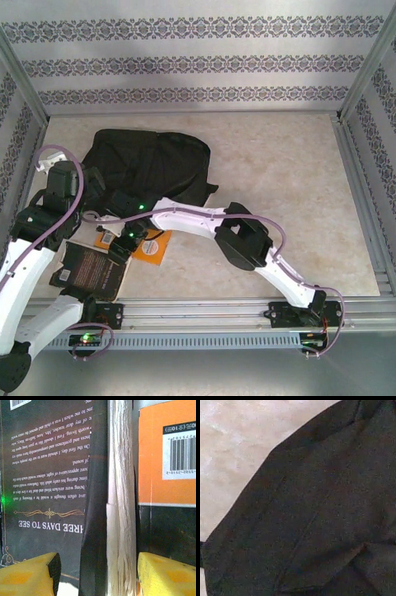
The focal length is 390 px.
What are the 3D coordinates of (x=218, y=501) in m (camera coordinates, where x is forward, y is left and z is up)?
(0.410, 0.082, -0.003)

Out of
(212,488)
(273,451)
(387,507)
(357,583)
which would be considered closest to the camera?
(357,583)

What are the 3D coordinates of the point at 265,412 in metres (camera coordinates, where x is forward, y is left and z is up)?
(0.475, 0.038, 0.103)

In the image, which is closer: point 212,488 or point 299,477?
point 299,477

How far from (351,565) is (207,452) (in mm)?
245

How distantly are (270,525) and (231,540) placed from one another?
0.030 m

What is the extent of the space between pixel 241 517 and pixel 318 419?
0.441ft

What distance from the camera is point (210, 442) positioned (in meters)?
0.445

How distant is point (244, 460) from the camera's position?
43.8cm

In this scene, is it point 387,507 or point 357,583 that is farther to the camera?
point 387,507

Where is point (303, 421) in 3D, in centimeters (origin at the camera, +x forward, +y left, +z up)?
(47.6, -0.7, 9.3)

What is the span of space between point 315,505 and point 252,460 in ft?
0.569

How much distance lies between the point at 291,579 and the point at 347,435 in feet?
0.457

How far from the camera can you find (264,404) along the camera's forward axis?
0.481 m

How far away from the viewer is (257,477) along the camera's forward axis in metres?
0.326

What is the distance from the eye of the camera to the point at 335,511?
10.96 inches

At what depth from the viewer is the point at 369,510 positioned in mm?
278

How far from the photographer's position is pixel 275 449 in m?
0.353

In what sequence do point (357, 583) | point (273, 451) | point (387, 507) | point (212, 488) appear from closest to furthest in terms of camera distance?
point (357, 583) → point (387, 507) → point (273, 451) → point (212, 488)

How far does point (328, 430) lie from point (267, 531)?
127 millimetres

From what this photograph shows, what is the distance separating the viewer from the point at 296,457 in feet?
1.077

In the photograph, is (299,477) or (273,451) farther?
(273,451)

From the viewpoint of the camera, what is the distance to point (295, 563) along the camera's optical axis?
258 millimetres
